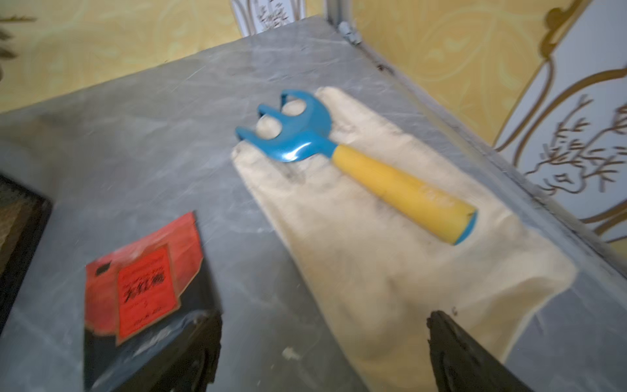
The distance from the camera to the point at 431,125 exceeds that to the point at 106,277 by 56 mm.
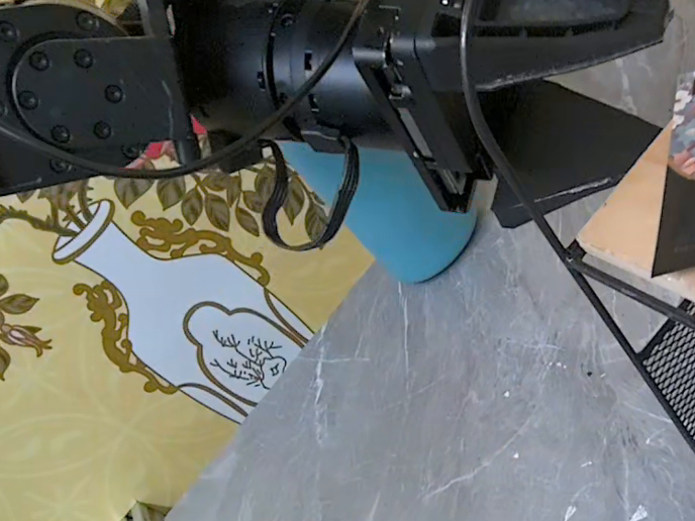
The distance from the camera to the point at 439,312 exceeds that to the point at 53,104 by 295 mm.
